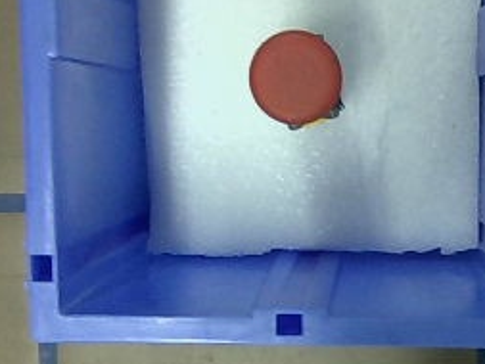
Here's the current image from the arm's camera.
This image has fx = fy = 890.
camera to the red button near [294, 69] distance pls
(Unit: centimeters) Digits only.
35.8

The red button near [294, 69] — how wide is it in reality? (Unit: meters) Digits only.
0.037

